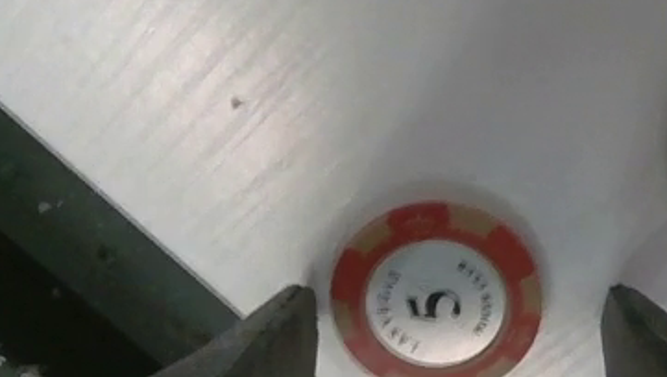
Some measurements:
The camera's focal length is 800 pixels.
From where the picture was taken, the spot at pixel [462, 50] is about 13.5 centimeters away.
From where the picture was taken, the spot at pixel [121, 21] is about 14.5 centimeters away.
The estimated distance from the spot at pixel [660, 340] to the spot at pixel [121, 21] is 10.3 centimeters.
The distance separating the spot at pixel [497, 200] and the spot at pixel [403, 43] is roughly 3.3 centimeters.
